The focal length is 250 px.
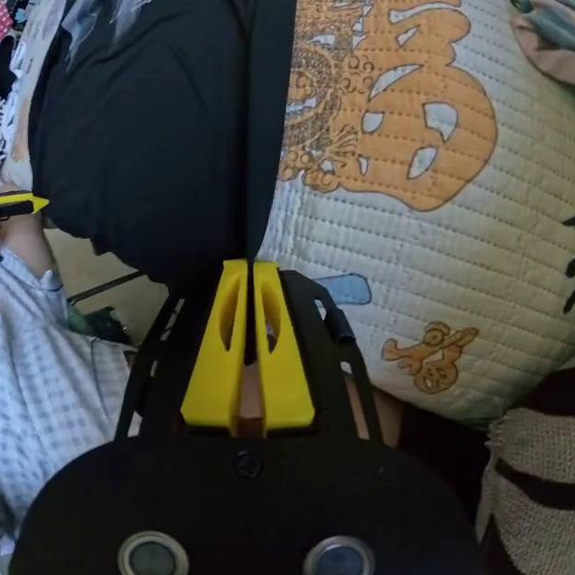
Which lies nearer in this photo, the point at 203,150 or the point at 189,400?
the point at 189,400

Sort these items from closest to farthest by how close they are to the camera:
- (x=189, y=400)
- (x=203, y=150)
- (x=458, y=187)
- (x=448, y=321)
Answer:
(x=189, y=400)
(x=458, y=187)
(x=448, y=321)
(x=203, y=150)

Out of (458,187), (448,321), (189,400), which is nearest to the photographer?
(189,400)

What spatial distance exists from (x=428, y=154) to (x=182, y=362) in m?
0.147

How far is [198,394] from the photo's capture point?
0.207 ft

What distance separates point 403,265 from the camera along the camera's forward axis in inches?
5.32

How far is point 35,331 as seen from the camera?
0.245 meters

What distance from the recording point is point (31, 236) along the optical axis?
1.104 ft

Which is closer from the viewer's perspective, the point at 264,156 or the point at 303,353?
the point at 303,353

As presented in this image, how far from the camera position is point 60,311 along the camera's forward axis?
338 mm

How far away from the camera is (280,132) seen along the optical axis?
140mm

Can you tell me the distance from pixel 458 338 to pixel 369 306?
6.0 cm

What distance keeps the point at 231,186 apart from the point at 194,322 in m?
0.117

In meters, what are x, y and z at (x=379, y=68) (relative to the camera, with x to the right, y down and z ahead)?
(0.056, -0.119, 0.106)

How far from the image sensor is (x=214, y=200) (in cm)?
17.3

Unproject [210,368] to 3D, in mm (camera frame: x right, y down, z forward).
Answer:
(-22, 24, 70)

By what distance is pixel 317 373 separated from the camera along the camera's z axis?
0.237ft

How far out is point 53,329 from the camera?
0.863 feet

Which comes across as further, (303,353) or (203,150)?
(203,150)

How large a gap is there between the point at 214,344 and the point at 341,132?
128 mm

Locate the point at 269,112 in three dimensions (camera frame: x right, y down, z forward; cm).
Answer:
(-0.8, -10.7, 13.4)

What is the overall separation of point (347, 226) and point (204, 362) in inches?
4.22
